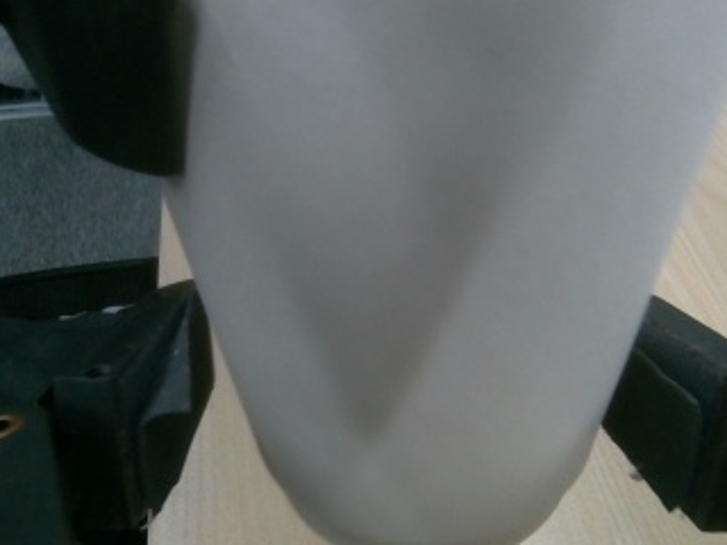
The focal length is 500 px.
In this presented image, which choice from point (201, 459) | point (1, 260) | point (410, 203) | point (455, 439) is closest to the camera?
point (410, 203)

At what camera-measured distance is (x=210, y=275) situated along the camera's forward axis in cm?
6.2

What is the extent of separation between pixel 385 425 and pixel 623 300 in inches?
1.40

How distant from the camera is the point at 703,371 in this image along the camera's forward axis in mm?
70

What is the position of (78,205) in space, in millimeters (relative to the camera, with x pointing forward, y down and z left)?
(939, -131, 556)

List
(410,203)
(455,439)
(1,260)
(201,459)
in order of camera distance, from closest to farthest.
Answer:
1. (410,203)
2. (455,439)
3. (201,459)
4. (1,260)

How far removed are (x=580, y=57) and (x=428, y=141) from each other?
0.048 feet

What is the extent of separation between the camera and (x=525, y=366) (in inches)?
2.53

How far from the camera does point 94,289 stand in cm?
37.2

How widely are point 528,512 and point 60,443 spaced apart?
0.073m

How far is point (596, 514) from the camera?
15.6cm

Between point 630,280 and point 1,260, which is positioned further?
point 1,260

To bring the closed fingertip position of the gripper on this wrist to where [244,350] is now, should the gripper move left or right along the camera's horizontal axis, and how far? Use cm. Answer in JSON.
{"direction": "left", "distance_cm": 2.1}

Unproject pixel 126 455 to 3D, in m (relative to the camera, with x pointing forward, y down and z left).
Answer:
(0.063, 0.024, 0.031)

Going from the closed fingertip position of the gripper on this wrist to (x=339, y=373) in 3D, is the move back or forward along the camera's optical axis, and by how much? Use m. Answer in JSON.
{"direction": "back", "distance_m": 0.049}

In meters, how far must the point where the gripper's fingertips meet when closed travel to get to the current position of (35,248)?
0.981

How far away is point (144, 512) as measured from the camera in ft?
0.222

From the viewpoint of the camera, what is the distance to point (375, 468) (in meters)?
0.073

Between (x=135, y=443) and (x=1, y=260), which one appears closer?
(x=135, y=443)

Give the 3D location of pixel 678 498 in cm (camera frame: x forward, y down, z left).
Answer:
(7.4, 3.4, -4.7)

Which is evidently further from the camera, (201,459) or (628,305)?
(201,459)

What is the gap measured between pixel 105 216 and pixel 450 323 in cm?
101.6

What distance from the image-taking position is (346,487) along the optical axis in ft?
0.250

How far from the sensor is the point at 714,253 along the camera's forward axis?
0.216m

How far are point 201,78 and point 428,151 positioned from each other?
2.2cm

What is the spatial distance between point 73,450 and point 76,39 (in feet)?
0.163

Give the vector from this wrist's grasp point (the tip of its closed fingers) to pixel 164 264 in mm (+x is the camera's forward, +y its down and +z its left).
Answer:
(84, -10, 85)
